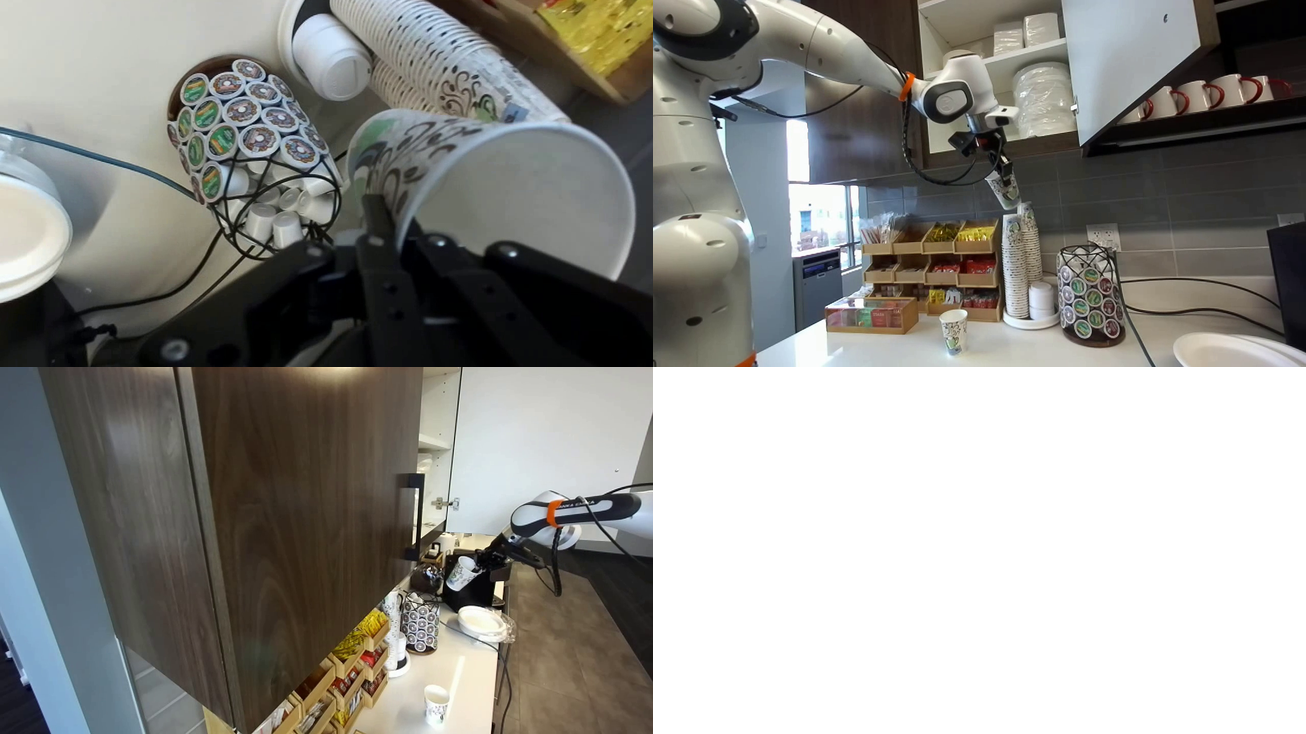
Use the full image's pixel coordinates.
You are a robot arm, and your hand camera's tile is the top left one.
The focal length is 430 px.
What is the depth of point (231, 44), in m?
0.640
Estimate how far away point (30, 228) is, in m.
0.615
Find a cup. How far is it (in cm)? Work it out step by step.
Pixel: (504, 182)
Endpoints: (346, 169), (635, 207)
Span in the image = sqrt((635 - 346)**2 + (207 - 169)**2) = 291 px
Actual span ~ 11.2 cm
Distance = focal length * actual span / span in the image = 430 * 11.2 / 291 = 16.5 cm
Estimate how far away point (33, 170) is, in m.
0.611
